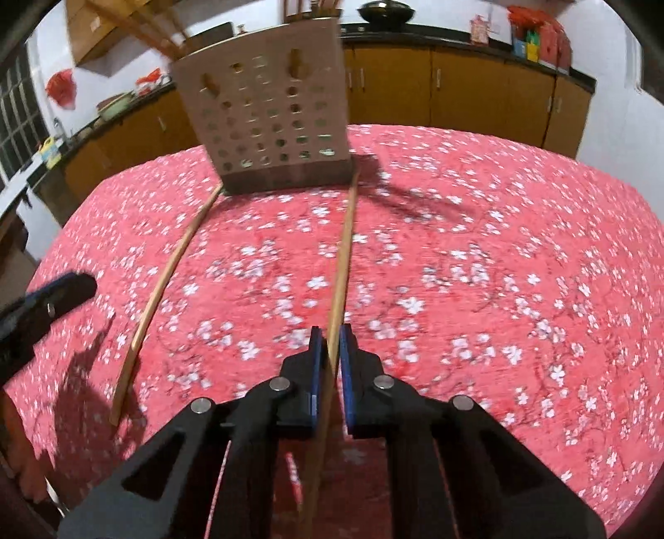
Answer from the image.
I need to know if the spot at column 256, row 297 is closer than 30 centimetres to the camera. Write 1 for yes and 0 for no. 1
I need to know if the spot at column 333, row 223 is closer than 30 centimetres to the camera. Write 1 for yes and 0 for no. 1
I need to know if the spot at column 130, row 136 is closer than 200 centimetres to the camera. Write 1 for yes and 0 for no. 1
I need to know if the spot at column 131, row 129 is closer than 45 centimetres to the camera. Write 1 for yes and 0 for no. 0
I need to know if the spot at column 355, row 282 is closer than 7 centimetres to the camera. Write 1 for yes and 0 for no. 0
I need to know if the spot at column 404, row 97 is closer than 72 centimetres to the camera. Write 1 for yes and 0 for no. 0
